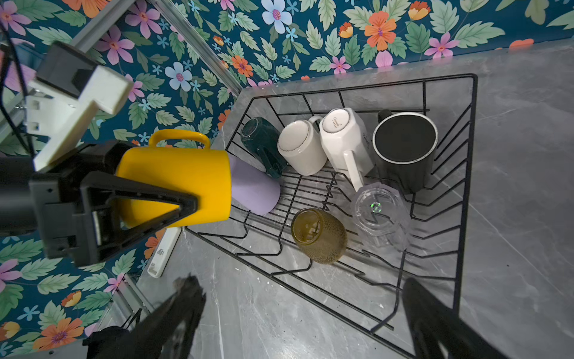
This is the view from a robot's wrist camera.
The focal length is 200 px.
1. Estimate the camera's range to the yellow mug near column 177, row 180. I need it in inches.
Its depth is about 7.5 in.
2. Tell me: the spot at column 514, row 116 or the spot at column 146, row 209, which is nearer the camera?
The spot at column 146, row 209, by the look of it.
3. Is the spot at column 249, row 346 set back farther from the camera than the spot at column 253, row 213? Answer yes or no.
no
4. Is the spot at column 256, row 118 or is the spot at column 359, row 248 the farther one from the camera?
The spot at column 256, row 118 is further.
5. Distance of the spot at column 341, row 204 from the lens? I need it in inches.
15.8 in.
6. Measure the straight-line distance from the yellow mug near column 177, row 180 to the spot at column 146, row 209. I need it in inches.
Straight line: 1.3 in.
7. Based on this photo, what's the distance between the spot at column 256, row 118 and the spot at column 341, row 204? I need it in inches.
Around 9.6 in, point to point.
